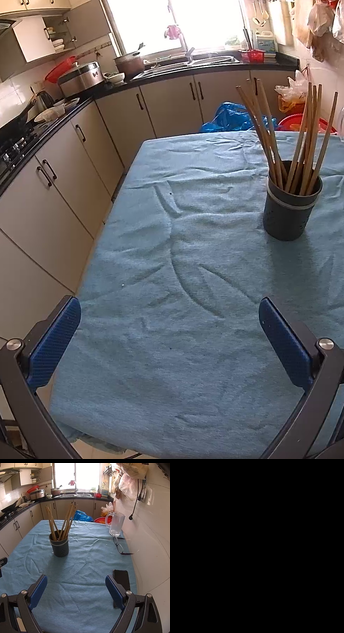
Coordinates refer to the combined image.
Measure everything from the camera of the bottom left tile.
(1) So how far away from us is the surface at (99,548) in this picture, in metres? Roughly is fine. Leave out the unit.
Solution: 0.41
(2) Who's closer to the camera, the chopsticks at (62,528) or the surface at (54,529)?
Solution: chopsticks at (62,528)
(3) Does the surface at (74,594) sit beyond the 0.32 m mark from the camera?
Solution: nope
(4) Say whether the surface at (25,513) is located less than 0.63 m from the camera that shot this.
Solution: nope
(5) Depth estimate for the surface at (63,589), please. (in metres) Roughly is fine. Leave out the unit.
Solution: 0.25
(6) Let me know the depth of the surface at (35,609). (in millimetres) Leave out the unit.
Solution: 176
